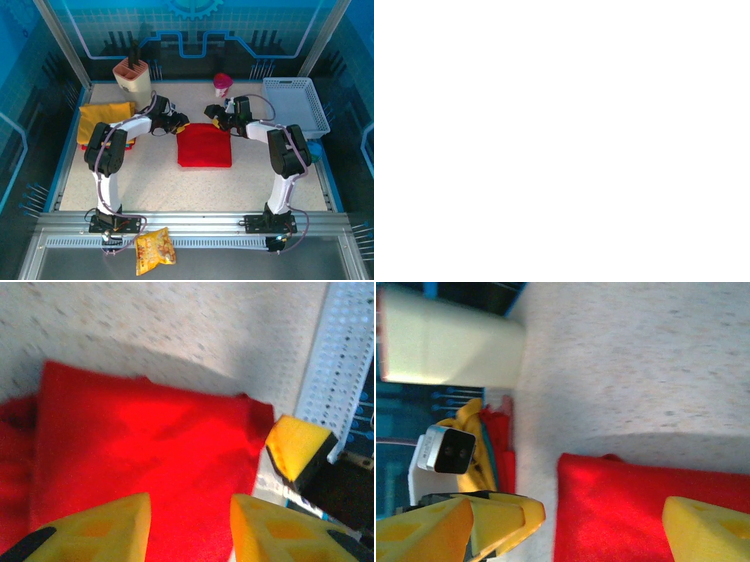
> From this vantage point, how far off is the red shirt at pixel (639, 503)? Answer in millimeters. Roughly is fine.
About 146 mm from the camera.
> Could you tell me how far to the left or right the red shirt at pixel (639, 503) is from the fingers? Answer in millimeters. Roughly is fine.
From here, 47 mm to the right.
